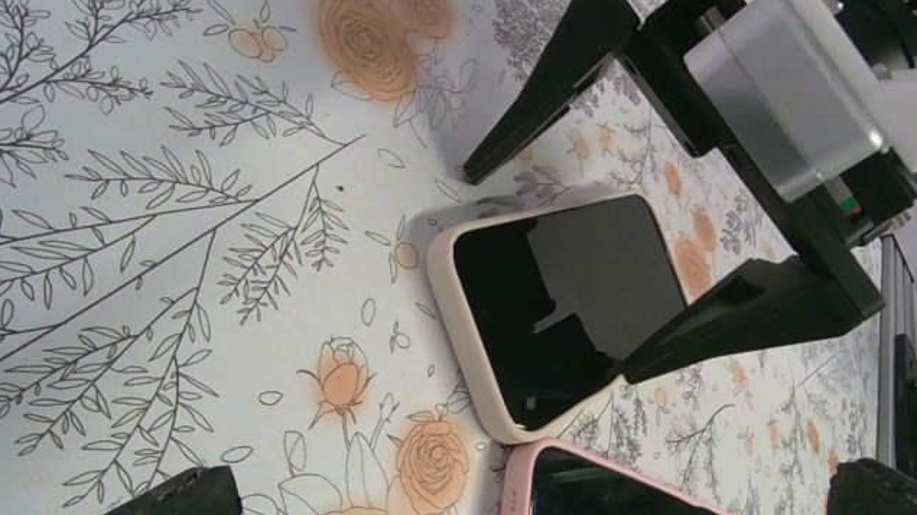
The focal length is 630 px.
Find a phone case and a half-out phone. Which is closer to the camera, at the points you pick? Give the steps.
Phone case: pixel (517, 481), depth ≈ 19.5 cm
Half-out phone: pixel (555, 286), depth ≈ 23.6 cm
Comparison: 19.5 < 23.6
Closer: phone case
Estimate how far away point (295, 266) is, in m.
0.17
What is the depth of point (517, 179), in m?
0.26
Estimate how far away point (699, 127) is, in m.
0.23
